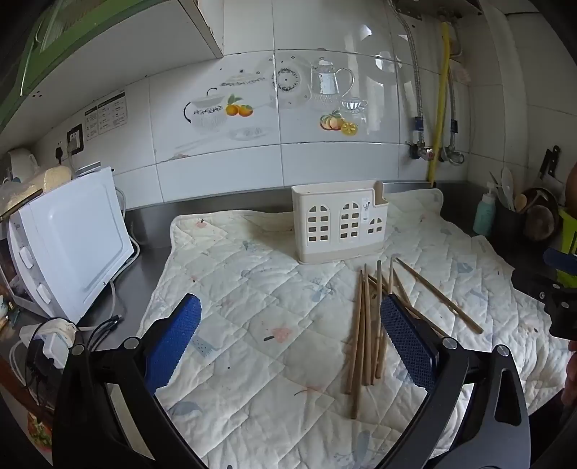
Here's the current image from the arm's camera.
the chopsticks @ x=368, y=325 depth - 27.3 cm.
camera range to the mat @ x=252, y=289 - 37.1 cm.
true distance the chopsticks @ x=368, y=325 to the holder @ x=341, y=223 - 19.7 cm.
